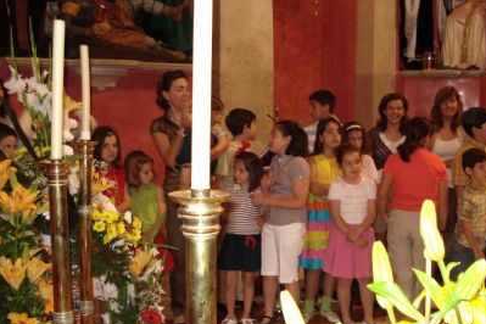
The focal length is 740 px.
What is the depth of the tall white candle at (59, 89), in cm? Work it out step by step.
Opposite edges: (59, 19), (56, 160)
Actual span ≈ 25.5 cm
Apparent span = √((59 − 56)² + (160 − 19)²) = 141 px
Distance = focal length × actual span ÷ apparent span = 740 × 25.5 ÷ 141 = 133.8 cm
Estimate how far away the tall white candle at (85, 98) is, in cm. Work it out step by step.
Opposite edges: (85, 44), (85, 140)
Actual span ≈ 22.2 cm
Apparent span = 140 − 44 = 96 px
Distance = focal length × actual span ÷ apparent span = 740 × 22.2 ÷ 96 = 171.1 cm
